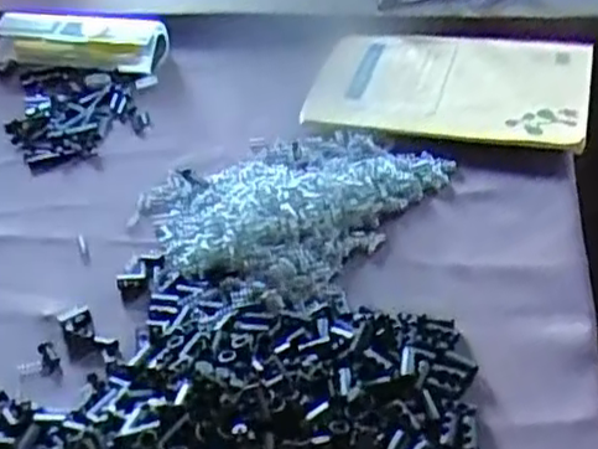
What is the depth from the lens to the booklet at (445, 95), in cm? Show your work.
Edge pixels: (316, 74), (589, 106)
True size across the view: about 21.0 cm
Size in the image = sqrt((589 - 316)^2 + (106 - 74)^2) = 275 px
Focal length: about 800 px
Depth = focal length * true size / size in the image = 800 * 21.0 / 275 = 61.1 cm
